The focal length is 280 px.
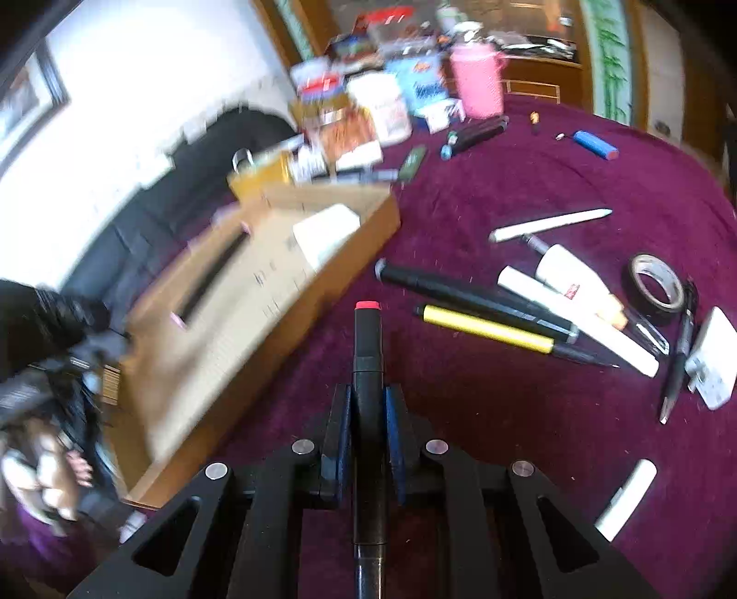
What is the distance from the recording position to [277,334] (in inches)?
6.59

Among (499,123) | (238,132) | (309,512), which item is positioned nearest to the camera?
(309,512)

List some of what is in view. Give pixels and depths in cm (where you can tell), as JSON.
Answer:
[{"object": "white plug", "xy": [711, 360]}, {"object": "tray", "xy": [359, 240], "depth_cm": 19.9}, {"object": "tape ring", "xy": [653, 284]}, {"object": "yellow pencil", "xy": [488, 330], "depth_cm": 15.8}, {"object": "blue battery", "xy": [594, 145]}, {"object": "black pen", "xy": [474, 295], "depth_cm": 16.6}]

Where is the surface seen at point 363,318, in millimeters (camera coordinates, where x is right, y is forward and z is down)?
(0, 131, 0)

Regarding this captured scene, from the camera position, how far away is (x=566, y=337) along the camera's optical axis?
0.13 meters

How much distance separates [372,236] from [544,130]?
0.38 metres

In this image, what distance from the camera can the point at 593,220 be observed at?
184mm

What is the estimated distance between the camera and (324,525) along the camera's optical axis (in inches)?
4.80

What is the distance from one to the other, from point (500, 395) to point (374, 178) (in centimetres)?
27.5

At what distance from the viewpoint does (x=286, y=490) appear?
0.187 ft

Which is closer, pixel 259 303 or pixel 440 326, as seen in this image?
pixel 440 326

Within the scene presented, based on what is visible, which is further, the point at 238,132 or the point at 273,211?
the point at 238,132

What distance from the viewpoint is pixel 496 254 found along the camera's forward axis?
19.4cm

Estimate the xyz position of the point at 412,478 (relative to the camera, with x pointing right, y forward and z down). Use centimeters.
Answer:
(1.3, 6.5, 4.2)

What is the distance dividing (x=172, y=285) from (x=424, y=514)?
32.7 centimetres

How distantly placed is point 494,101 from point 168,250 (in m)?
1.20

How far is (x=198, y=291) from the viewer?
269mm

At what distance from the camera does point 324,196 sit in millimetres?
271
